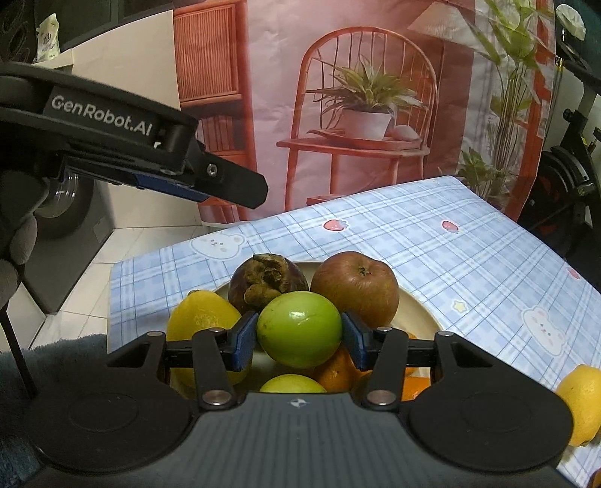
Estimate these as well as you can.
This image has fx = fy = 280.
Q: At which pixel can you see the brown-red apple, and how far away, in inches? If it isn't there, say "absent".
A: (355,287), 6.8 inches
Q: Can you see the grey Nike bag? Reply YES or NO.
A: NO
Q: Where in the image do you see a cream plate, and how far from the camera (in inches)? If it isn't there, say "absent".
A: (417,314), 7.6 inches
Q: Is the green fruit located at (299,329) set back farther from the camera than pixel (415,246)? Reply YES or NO. If it isn't there, say "absent".
A: NO
Q: If I'm looking through this camera, how far away is pixel (146,340)? Report lengths in inches.
A: 3.1 inches
Q: From this vantage point, how far off is the blue checked tablecloth located at (470,255)? Report lengths in inches. If it isn't there, say "absent".
A: 11.3 inches
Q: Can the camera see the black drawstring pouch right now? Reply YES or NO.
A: NO
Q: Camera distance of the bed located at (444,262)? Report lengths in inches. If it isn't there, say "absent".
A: absent
